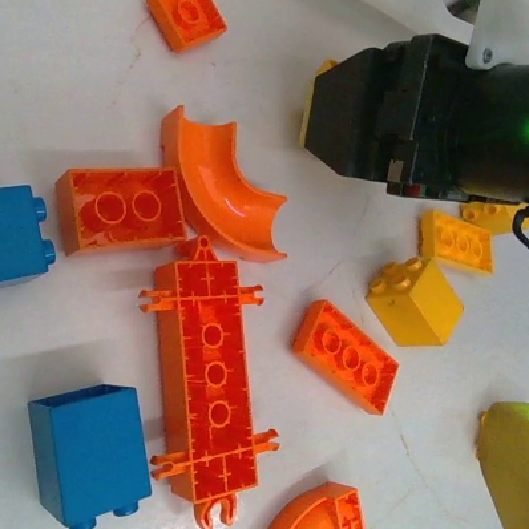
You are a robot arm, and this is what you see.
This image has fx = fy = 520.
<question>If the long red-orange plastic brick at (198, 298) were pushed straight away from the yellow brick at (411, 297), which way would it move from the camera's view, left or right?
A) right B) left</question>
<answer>B</answer>
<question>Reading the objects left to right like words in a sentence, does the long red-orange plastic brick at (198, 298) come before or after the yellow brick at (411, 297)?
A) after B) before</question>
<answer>B</answer>
